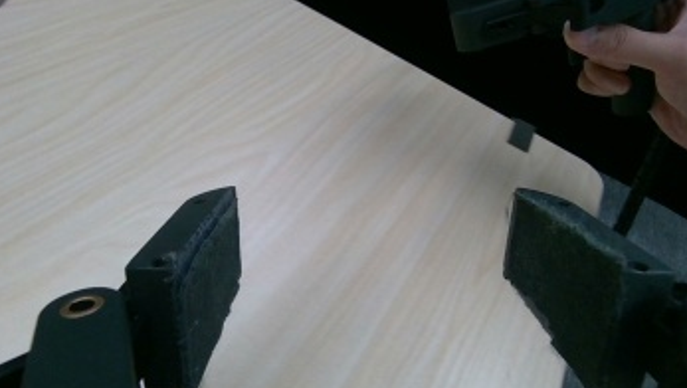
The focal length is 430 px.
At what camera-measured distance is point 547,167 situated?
15.36 inches

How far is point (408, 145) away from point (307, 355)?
19.8 centimetres

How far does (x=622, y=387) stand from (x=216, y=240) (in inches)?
3.02

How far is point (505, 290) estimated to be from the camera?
0.285 metres

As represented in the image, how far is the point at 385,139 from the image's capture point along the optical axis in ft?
1.168

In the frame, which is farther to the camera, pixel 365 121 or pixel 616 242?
pixel 365 121

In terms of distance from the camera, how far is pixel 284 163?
30.9 cm

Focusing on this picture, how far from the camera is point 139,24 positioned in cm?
37.5

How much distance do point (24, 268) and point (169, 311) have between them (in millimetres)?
198

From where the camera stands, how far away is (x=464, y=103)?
42.5 centimetres

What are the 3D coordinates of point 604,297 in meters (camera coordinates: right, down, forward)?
(0.043, 0.017, 0.071)

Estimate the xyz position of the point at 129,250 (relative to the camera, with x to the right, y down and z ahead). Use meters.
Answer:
(-0.118, 0.031, 0.235)

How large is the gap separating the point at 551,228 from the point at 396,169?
252mm

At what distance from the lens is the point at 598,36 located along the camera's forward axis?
24.7 centimetres

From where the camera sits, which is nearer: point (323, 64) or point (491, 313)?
point (491, 313)

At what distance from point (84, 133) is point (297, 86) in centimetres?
17.1

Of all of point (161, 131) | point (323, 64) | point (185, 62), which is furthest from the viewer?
point (323, 64)

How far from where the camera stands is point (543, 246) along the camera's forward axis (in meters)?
0.089

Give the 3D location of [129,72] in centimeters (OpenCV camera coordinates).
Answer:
(-16.7, -9.5, 33.0)

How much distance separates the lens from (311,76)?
0.389m

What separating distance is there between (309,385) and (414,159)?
0.198 metres

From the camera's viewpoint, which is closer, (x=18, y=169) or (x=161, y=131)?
(x=18, y=169)

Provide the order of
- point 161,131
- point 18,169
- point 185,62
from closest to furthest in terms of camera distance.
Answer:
1. point 18,169
2. point 161,131
3. point 185,62
